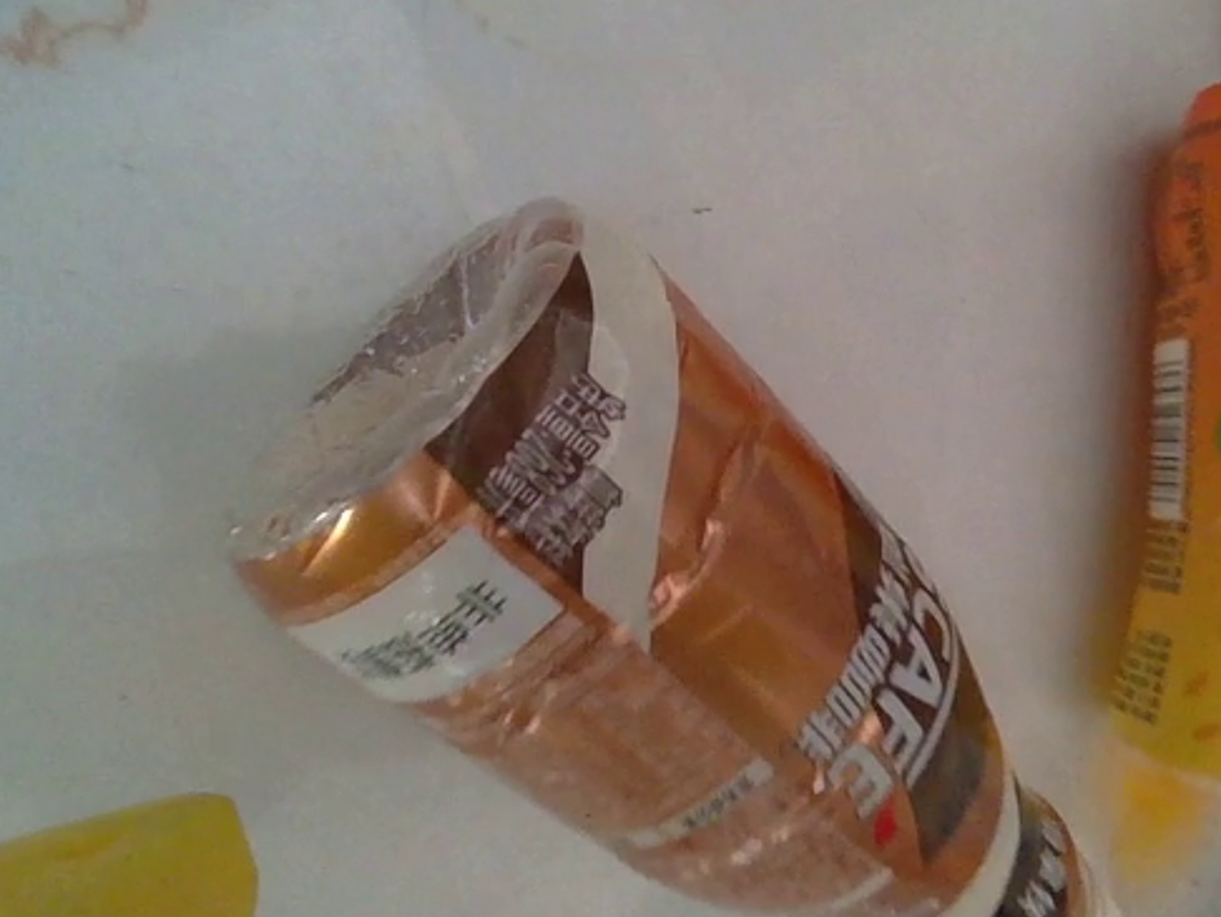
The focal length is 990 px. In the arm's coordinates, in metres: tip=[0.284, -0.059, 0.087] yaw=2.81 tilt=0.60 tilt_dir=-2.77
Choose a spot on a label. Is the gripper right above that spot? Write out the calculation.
Label: pixel (461, 611)
Where the gripper would land: (675, 785)
Error right in the picture ≈ -0.022 m
Error up in the picture ≈ 0.022 m
Picture right, in the arm's axes = (cos(yaw), sin(yaw)) = (cos(2.81), sin(2.81)) = (-0.946, 0.326)
Picture up, in the arm's axes = (-sin(yaw), cos(yaw)) = (-0.326, -0.946)
Move = error right × picture right + error up × picture up = -0.022 × (-0.946, 0.326) + 0.022 × (-0.326, -0.946) = (0.014, -0.028) m
New position = tip + move = (0.284, -0.059) + (0.014, -0.028) = (0.298, -0.087) m
Distance to move = √(0.014² + (-0.028)²) = 0.031 m
Lined up (within 0.02 m)? 0.031 ≥ 0.02, so no
